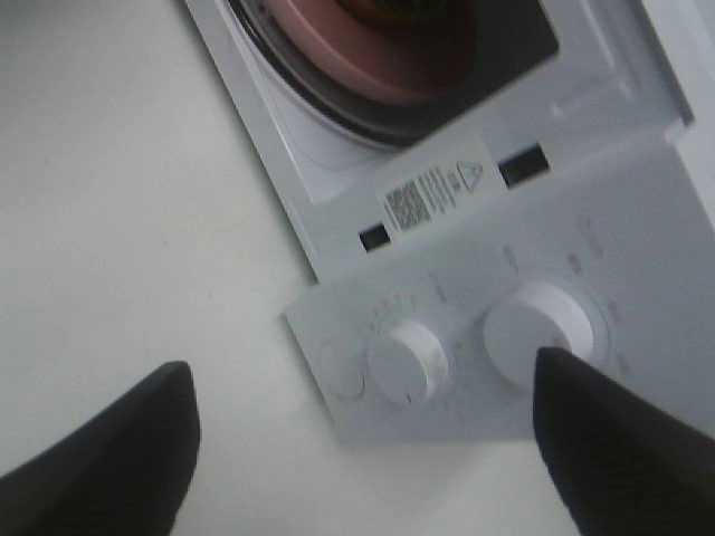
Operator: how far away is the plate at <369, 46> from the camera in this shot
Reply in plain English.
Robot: From the lens, the plate at <369, 46> is about 0.375 m away.
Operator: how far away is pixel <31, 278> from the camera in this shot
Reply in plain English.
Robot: From the lens, pixel <31, 278> is about 0.266 m away.
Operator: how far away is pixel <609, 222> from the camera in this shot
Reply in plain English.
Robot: From the lens, pixel <609, 222> is about 0.191 m away.
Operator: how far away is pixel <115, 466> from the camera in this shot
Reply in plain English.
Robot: From the lens, pixel <115, 466> is about 0.090 m away.
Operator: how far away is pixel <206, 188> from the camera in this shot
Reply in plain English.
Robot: From the lens, pixel <206, 188> is about 0.338 m away.
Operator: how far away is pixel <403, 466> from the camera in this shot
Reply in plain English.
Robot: From the lens, pixel <403, 466> is about 0.385 m away.
